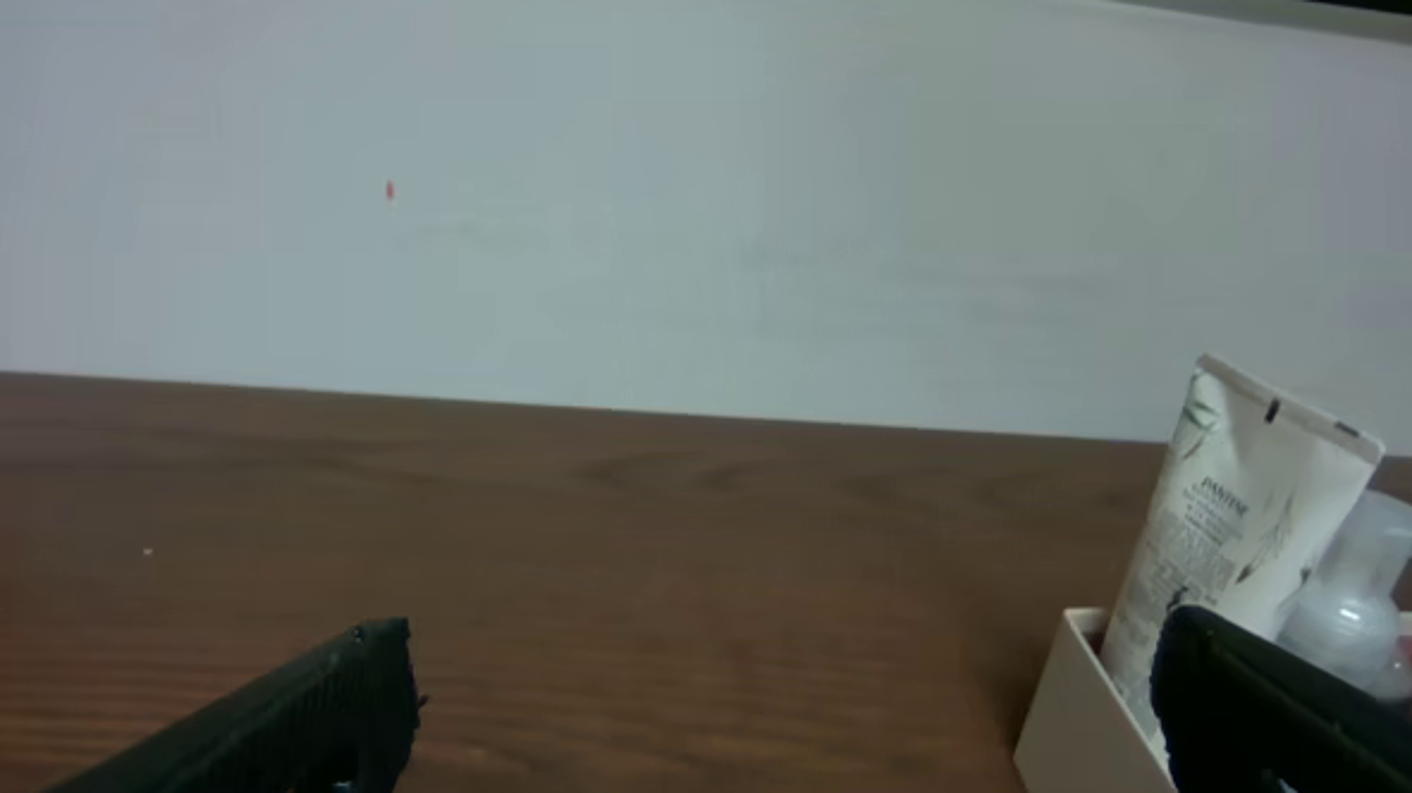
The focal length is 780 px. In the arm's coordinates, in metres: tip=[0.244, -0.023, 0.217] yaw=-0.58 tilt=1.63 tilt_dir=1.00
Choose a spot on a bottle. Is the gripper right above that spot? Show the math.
Bottle: pixel (1341, 631)
Going straight down, the gripper lands: below the picture
Error right in the picture ≈ 0.234 m
Error up in the picture ≈ 0.158 m
Picture right, in the arm's axes = (cos(yaw), sin(yaw)) = (cos(-0.58), sin(-0.58)) = (0.836, -0.548)
Picture up, in the arm's axes = (-sin(yaw), cos(yaw)) = (0.548, 0.836)
Move = error right * picture right + error up * picture up = 0.234 * (0.836, -0.548) + 0.158 * (0.548, 0.836) = (0.282, 0.004) m
Goal = tip + move = (0.244, -0.023) + (0.282, 0.004) = (0.526, -0.019) m
Distance to move = sqrt(0.282^2 + 0.004^2) = 0.282 m
Lined up (within 0.02 m)? 0.282 >= 0.02, so no
